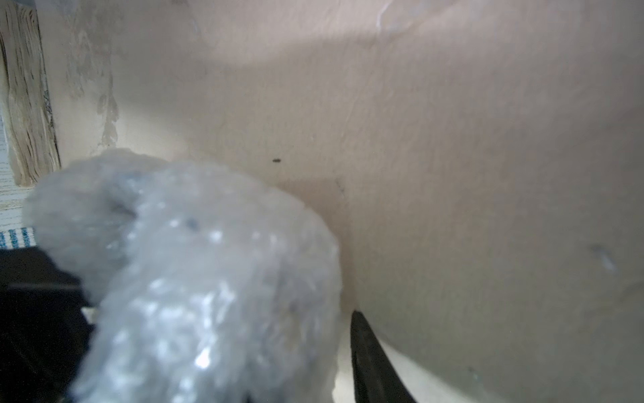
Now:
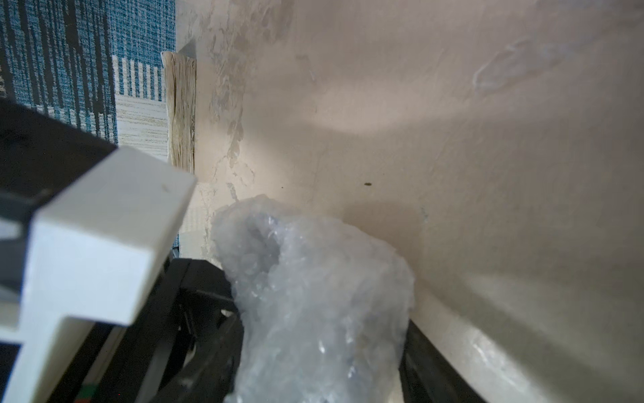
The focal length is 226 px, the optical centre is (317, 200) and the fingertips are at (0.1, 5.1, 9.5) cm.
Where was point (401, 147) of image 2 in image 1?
[308, 111]
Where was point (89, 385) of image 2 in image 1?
out of view
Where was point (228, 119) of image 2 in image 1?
[96, 92]
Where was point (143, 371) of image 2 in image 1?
out of view
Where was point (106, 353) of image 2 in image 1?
out of view
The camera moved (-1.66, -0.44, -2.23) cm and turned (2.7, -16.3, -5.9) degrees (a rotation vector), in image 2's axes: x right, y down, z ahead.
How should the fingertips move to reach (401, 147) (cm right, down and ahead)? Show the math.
In image 1: (308, 111)
Lens distortion: small
Without the rotation = (308, 111) rotated by (-2.7, 16.3, 5.9) degrees = (382, 123)
Parallax in y = 123 - 147 = -24 px
Pixels from centre = 123 - 200 = -77 px
Depth = (focal length * move down - pixels from centre * move ahead) / parallax = (226 * (-0.44) - (-77) * (-2.23)) / (-24) = (-99.44 - 171.71) / (-24) = -271.15 / (-24) = 11.3 cm
Right of the camera ≈ 4.2 cm
Down from the camera ≈ -2.5 cm
Offset = (right, down, depth) - fingertips = (4.2, -2.5, 11.3) - (0.1, 5.1, 9.5) = (4.1, -7.6, 1.8) cm
Between the fingers? no
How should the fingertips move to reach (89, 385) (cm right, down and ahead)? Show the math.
In image 1: out of view, so can't triangulate
Depth by eye ≈ 8.1 cm
Right of the camera ≈ -8.2 cm
Down from the camera ≈ 6.2 cm
Offset = (right, down, depth) - fingertips = (-8.2, 6.2, 8.1) - (0.1, 5.1, 9.5) = (-8.3, 1.1, -1.4) cm
Between the fingers? no
